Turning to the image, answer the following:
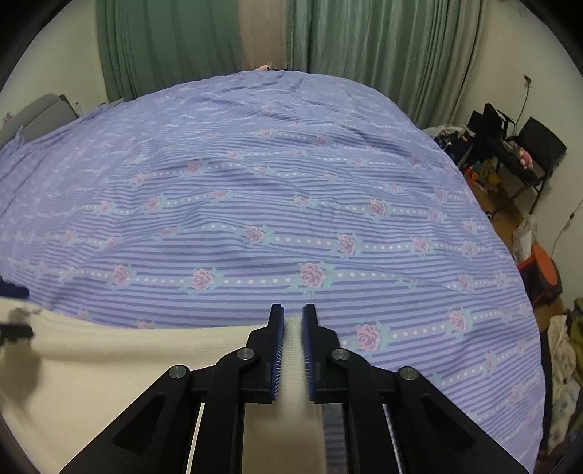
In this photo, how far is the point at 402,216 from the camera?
23.7 centimetres

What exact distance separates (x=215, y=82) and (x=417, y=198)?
0.801m

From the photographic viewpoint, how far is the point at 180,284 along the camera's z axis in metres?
0.166

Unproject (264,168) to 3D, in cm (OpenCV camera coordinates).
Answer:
(-3.7, -10.0, 26.0)

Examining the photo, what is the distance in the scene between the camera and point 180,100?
0.479 m

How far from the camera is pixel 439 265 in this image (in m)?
0.200

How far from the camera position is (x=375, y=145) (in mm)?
333

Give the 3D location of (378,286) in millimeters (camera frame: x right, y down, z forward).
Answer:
(70, 31, 178)

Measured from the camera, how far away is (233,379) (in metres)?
0.064

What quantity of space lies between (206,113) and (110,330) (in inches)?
17.48

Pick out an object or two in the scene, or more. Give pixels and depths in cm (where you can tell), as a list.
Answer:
- pants (109,364)
- bedspread (255,201): 22.5 cm

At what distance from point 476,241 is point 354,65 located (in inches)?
66.25

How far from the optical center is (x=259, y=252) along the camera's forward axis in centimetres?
18.9

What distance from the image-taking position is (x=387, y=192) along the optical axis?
0.260m

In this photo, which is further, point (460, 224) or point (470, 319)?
point (460, 224)

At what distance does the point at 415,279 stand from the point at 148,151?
0.419 m

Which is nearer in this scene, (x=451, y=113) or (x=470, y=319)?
(x=470, y=319)

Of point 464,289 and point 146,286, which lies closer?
point 146,286
